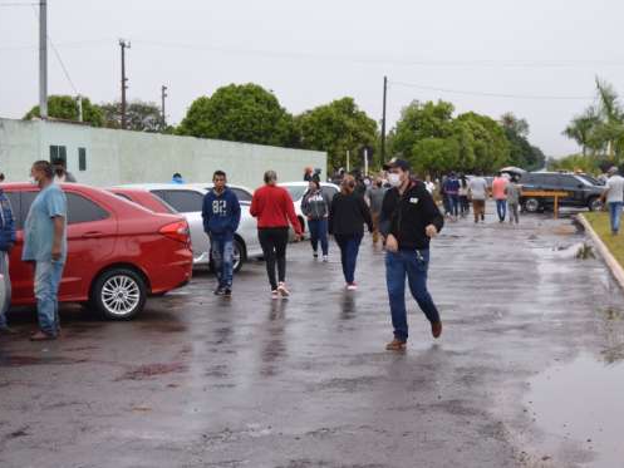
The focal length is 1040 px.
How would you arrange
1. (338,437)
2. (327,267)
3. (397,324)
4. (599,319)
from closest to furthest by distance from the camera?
(338,437)
(397,324)
(599,319)
(327,267)

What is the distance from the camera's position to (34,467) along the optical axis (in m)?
5.89

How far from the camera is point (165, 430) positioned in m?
6.72

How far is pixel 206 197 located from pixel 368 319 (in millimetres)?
3629

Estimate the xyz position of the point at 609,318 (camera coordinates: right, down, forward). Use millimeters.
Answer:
(3460, 978, 12027)

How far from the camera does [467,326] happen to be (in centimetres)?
1128

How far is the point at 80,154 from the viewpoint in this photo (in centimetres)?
2901

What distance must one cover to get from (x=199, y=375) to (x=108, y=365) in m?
0.98

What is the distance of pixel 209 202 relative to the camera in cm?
1438

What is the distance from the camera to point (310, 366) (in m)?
8.97

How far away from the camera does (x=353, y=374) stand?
8.60 meters

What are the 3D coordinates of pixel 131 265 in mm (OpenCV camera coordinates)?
(-2065, 359, 11926)

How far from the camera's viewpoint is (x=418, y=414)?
713 centimetres

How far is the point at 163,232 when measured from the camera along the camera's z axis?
1213cm

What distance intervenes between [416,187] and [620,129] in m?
18.3

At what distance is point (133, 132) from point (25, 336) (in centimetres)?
2180

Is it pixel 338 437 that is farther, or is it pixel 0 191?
pixel 0 191

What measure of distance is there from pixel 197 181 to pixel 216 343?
27.3 m

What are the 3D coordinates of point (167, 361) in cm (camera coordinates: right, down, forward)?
(-128, 114, 926)

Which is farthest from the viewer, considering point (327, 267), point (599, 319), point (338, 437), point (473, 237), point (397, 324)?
point (473, 237)

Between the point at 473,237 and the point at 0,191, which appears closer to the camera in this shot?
the point at 0,191

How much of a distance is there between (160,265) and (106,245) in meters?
0.69

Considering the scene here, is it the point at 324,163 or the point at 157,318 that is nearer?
the point at 157,318
